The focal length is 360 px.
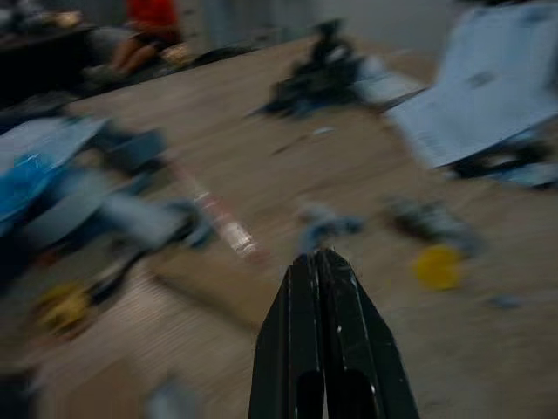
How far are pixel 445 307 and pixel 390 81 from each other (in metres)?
0.384

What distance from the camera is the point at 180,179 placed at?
1.284 ft

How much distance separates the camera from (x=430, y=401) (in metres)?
0.195

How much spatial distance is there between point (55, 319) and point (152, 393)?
10.1 cm

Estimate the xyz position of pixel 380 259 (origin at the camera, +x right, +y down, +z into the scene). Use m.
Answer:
(0.074, 0.039, 0.278)

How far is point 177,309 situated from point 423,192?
0.243 metres

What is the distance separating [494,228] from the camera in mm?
296

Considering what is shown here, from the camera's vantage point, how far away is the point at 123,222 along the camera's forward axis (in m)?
0.308

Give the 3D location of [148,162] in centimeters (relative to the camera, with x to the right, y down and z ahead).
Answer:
(-16.0, -5.5, 42.0)

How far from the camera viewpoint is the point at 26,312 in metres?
0.263

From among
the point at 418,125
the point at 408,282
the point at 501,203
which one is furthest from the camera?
the point at 418,125

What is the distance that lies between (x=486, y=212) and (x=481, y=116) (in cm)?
14.2

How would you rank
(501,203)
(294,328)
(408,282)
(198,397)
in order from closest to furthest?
(294,328) < (198,397) < (408,282) < (501,203)

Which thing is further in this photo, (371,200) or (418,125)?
(418,125)

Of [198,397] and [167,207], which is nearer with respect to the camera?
[198,397]

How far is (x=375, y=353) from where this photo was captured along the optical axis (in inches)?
2.71

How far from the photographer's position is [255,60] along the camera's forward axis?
75.8cm

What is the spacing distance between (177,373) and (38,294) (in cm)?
14.1

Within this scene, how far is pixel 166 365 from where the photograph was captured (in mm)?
224

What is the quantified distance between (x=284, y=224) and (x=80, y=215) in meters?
0.174

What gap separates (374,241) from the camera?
0.963ft

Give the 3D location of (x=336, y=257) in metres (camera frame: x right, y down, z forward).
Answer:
(0.014, 0.013, 0.097)

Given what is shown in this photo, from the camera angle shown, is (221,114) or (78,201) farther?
(221,114)
